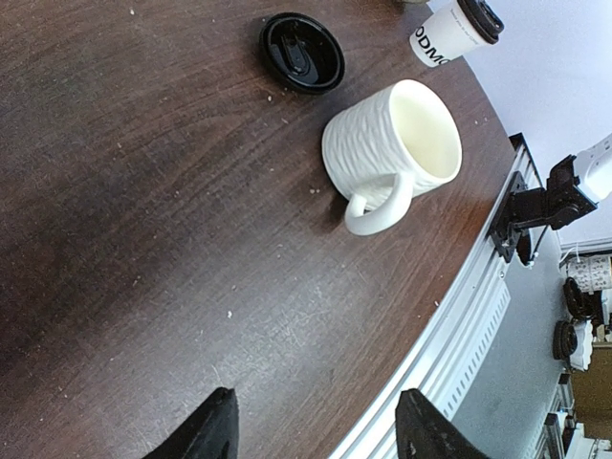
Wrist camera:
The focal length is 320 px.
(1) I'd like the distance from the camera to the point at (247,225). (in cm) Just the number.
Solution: 23.5
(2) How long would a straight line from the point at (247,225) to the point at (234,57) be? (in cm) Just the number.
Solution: 15.1
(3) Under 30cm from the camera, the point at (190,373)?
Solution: Yes.
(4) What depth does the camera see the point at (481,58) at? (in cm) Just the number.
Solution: 52.5
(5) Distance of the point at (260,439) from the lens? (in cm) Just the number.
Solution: 21.2
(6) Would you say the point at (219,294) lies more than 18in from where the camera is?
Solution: No.
